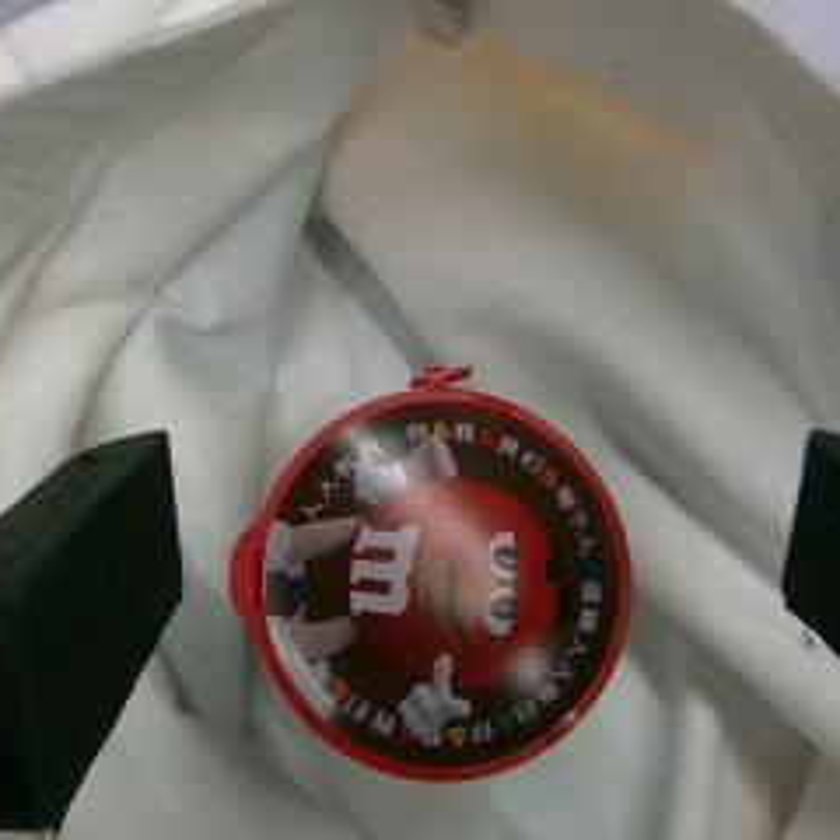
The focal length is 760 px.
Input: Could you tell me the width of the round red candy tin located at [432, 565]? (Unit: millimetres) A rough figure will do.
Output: ~63 millimetres.
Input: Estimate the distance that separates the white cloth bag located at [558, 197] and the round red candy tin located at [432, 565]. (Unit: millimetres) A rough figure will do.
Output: ~92 millimetres.
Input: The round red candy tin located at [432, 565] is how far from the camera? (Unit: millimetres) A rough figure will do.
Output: ~123 millimetres.
